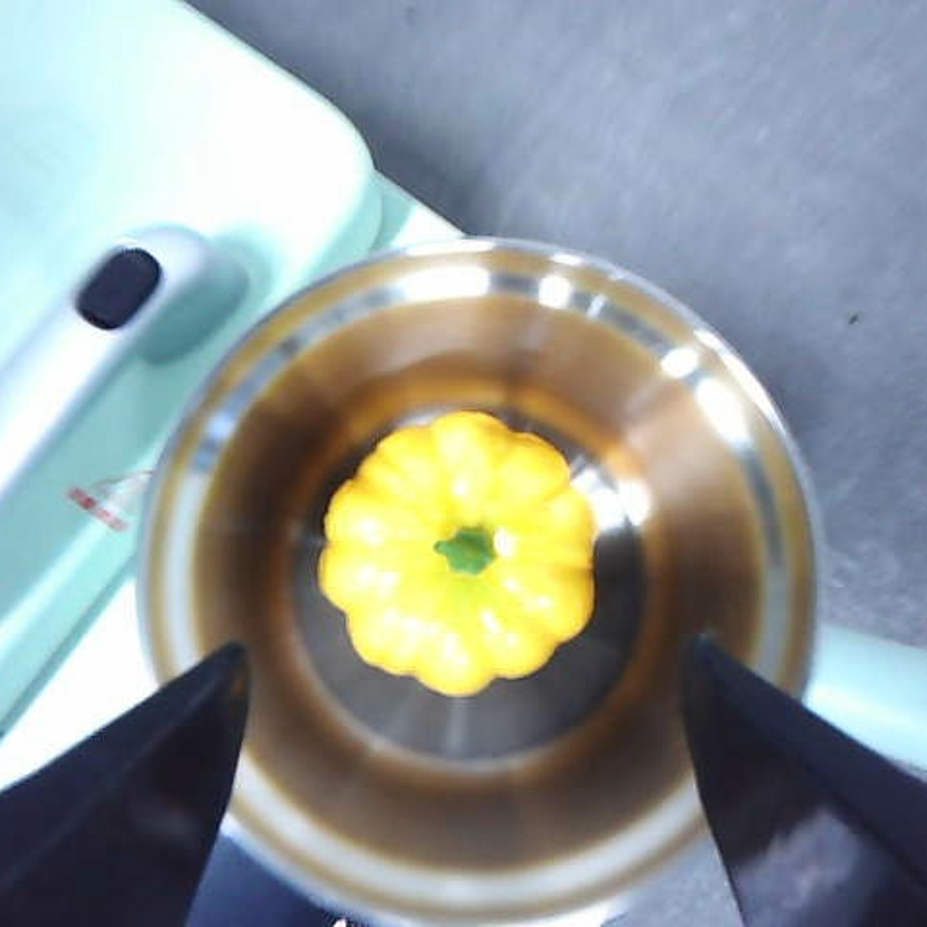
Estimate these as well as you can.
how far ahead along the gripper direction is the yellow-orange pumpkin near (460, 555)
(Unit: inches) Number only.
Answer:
4.0
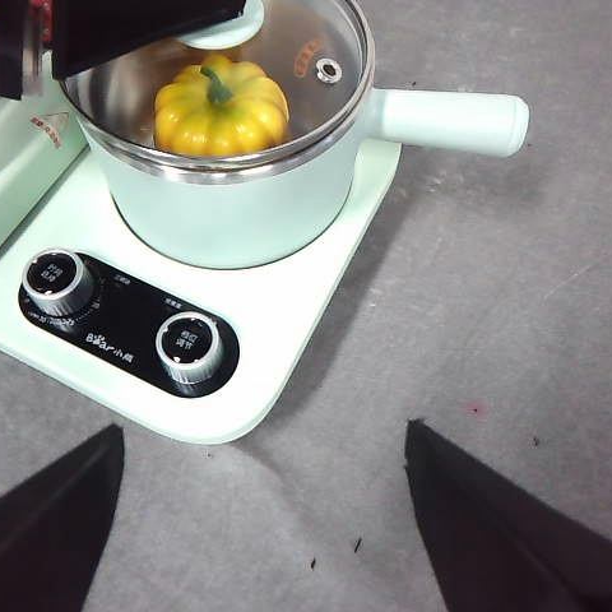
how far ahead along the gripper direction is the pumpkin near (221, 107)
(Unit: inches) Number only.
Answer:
9.3
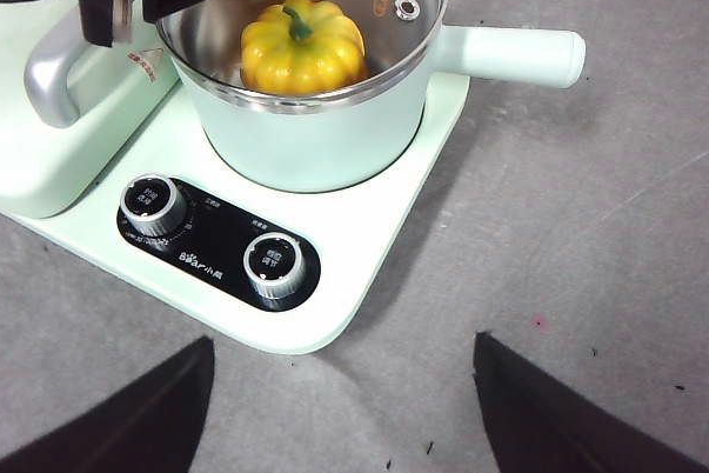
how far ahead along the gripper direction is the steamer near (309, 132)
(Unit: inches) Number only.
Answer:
6.8
